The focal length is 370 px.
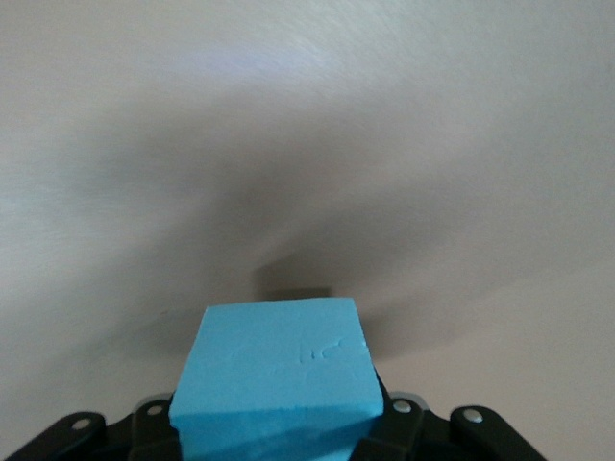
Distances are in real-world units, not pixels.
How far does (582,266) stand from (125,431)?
0.205 metres

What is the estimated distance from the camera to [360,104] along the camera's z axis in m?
0.148

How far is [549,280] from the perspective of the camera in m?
0.181

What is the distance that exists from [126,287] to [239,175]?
0.075 meters

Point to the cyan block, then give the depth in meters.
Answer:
(275,370), 0.115 meters

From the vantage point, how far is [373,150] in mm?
155

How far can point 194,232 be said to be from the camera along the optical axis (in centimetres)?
16.2

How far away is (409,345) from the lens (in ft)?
0.620

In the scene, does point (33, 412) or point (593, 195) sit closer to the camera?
point (593, 195)

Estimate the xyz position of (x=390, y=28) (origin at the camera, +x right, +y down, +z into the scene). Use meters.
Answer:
(0.031, -0.077, 0.140)

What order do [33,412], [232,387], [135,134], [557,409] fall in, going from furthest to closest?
1. [557,409]
2. [33,412]
3. [135,134]
4. [232,387]

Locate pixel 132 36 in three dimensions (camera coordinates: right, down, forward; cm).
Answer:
(-6.5, -7.2, 13.6)

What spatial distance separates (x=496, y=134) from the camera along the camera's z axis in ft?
0.511

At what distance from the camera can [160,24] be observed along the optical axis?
135mm

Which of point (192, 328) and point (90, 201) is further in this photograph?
point (192, 328)

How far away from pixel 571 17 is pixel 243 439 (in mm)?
188

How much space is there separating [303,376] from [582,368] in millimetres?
178

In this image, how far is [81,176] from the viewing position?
0.497 feet
